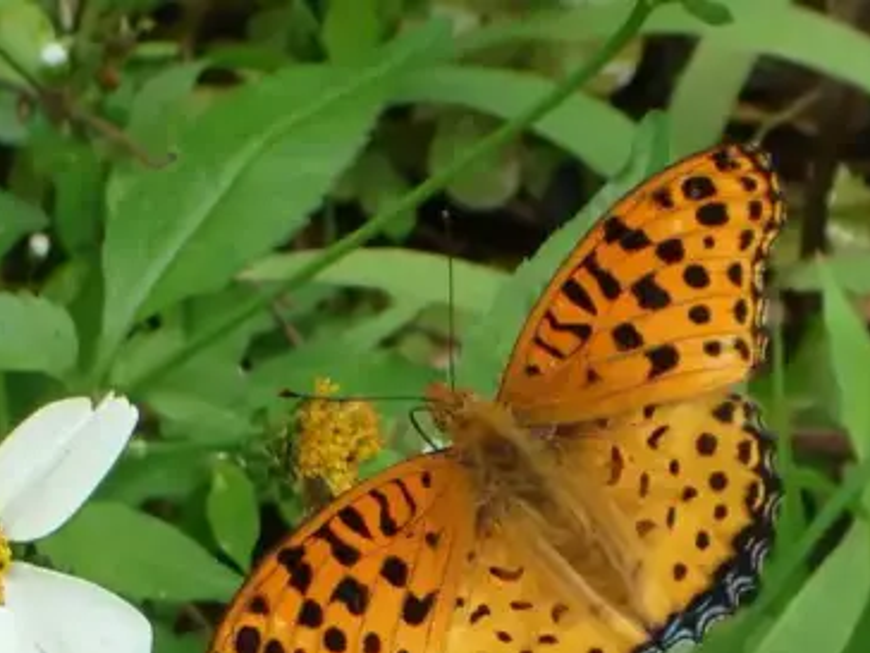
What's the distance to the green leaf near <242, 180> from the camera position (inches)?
11.0
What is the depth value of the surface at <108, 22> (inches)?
13.5
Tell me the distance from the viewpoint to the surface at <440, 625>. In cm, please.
25.1
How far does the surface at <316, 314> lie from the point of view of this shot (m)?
0.336
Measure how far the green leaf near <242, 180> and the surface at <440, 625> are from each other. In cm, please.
5.4
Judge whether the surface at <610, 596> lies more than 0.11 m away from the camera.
yes
